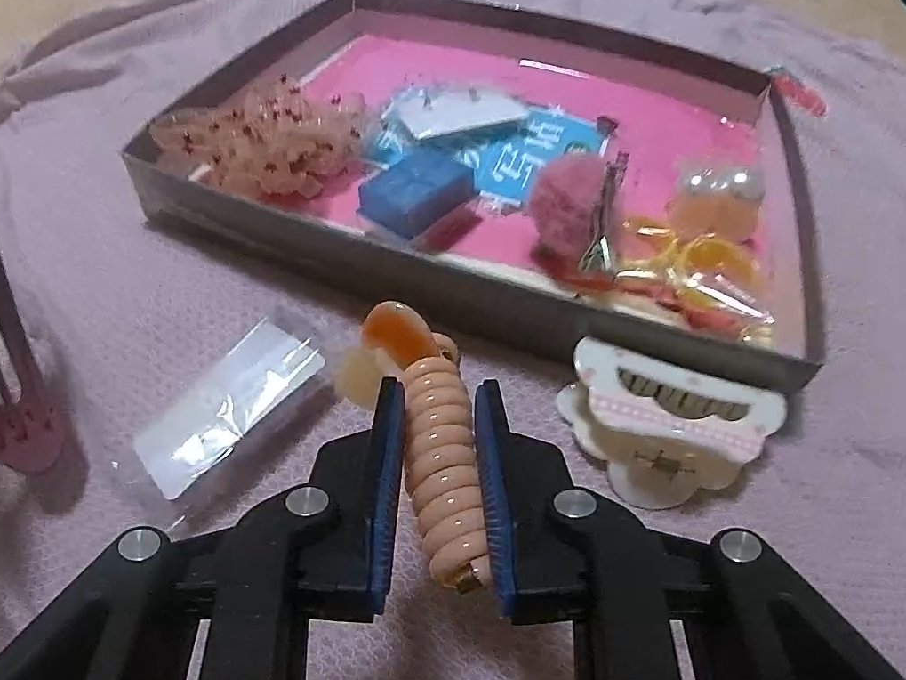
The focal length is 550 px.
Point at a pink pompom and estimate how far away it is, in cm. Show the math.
Position in the image: (565, 197)
Edges: (553, 251), (572, 153)
Size in the image = sqrt((572 - 553)**2 + (251 - 153)**2) = 100 px
Real size ~ 3.9 cm
Depth = focal length * real size / size in the image = 550 * 3.9 / 100 = 21.4 cm
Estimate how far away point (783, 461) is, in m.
0.157
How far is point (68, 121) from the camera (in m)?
0.319
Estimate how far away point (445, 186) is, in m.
0.220
